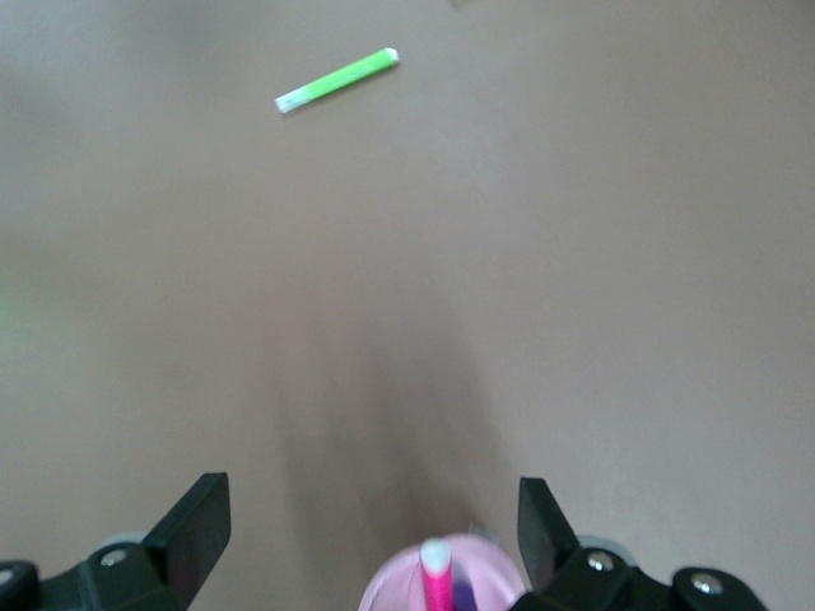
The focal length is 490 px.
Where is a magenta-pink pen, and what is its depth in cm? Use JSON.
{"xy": [437, 559], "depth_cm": 21.3}
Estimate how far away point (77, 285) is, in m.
0.500
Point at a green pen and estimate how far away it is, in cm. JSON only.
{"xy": [386, 57], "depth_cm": 49.7}
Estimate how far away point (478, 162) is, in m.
0.441
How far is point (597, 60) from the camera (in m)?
0.448
